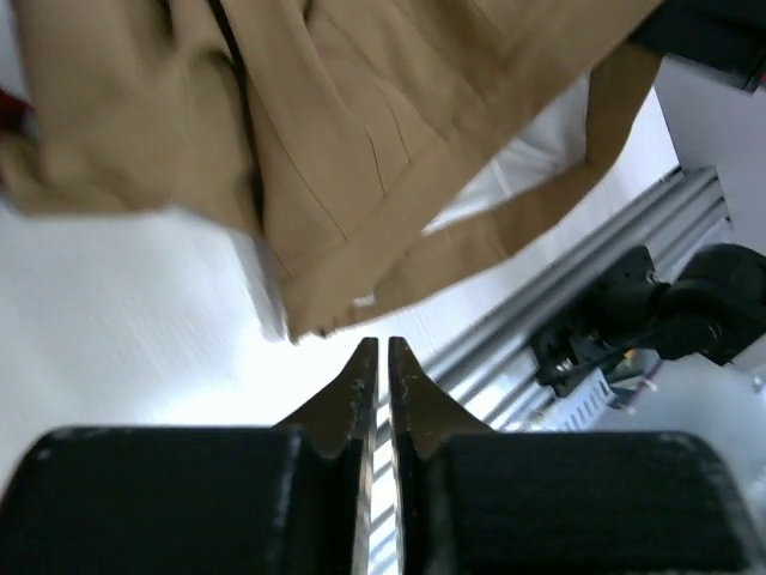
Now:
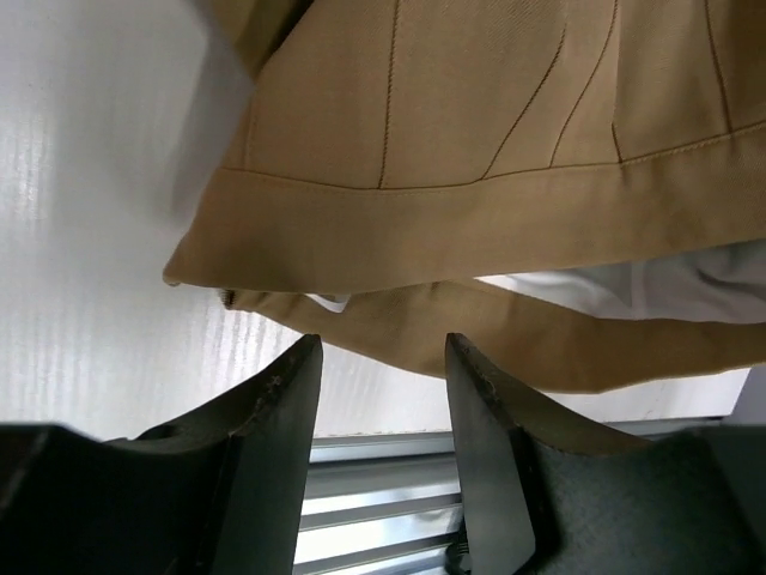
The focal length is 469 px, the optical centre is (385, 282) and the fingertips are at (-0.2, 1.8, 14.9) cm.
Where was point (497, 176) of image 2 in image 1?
[390, 188]
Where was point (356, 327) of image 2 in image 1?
[388, 300]
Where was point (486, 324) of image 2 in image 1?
[443, 251]
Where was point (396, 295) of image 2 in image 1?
[393, 270]
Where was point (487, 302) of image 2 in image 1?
[437, 240]
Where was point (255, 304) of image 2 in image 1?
[334, 325]
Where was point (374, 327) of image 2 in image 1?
[395, 294]
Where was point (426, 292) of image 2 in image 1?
[405, 258]
